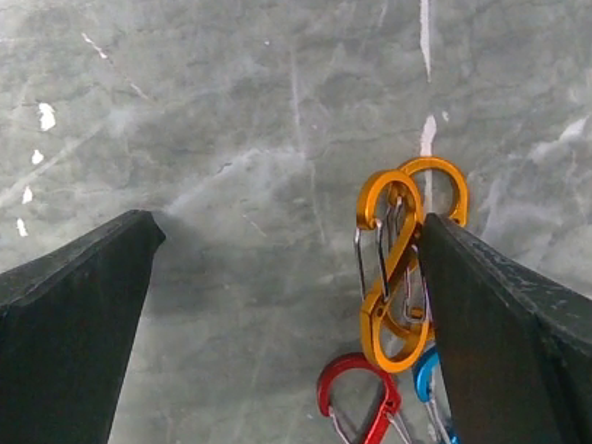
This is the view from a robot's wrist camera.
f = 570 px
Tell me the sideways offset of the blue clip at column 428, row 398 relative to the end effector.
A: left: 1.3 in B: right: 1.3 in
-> B
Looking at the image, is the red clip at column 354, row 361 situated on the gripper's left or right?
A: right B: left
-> A
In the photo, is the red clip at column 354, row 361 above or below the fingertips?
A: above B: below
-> B
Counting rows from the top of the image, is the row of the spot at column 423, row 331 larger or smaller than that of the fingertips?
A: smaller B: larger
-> B
